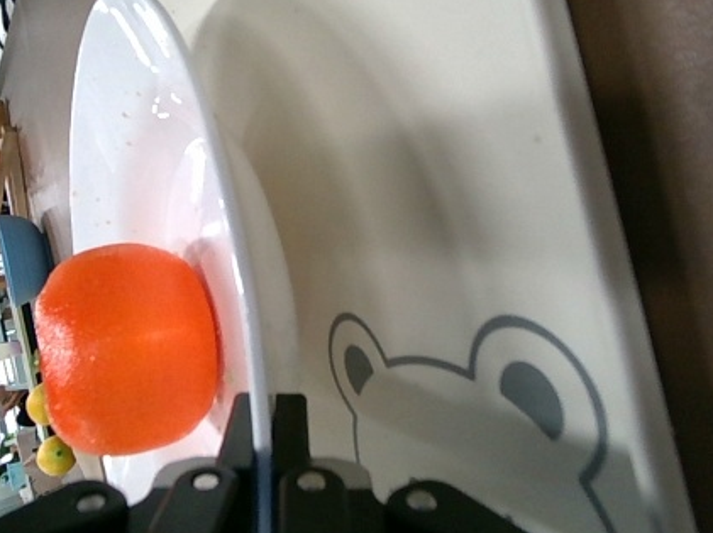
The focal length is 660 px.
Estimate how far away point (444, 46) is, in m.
0.140
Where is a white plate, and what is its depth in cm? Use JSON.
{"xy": [151, 176], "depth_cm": 26.6}
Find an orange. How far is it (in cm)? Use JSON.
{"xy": [124, 315], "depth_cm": 20.5}
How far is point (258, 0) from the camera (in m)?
0.213
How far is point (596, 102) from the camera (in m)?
0.113
